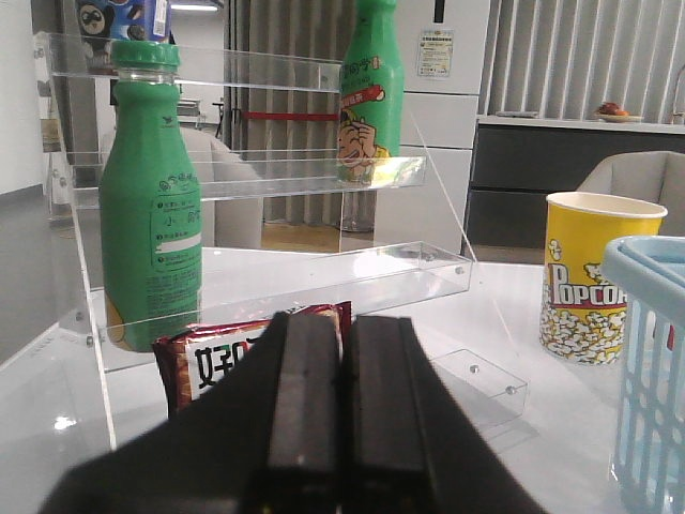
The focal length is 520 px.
The z-distance from the camera to the surface at 338,152 is 0.545 metres.
The camera sees the surface at 590,497 at a depth of 0.392 metres.
The depth of the surface at 211,361 is 0.332 metres.
When the surface at 277,297 and the surface at 348,423 are compared by camera distance, the farther is the surface at 277,297.
Looking through the camera, the surface at 355,147 is about 0.521 metres away.
The surface at 659,165 appears at a camera distance of 1.617 metres.
The surface at 659,165 lies at a distance from the surface at 355,147 of about 1.458 metres.
